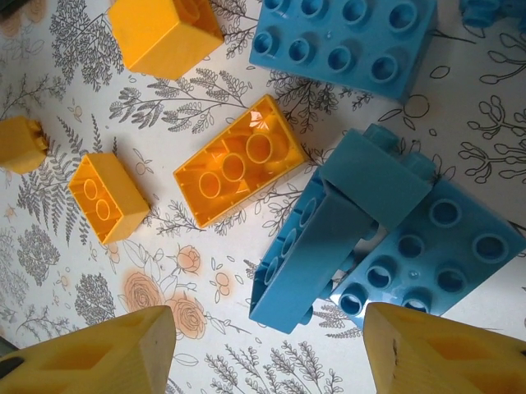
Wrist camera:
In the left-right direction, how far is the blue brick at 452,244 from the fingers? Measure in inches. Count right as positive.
2.4

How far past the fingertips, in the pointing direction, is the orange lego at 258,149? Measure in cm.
6.4

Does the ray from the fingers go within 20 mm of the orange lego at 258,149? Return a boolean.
False

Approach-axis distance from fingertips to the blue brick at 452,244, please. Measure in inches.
0.7

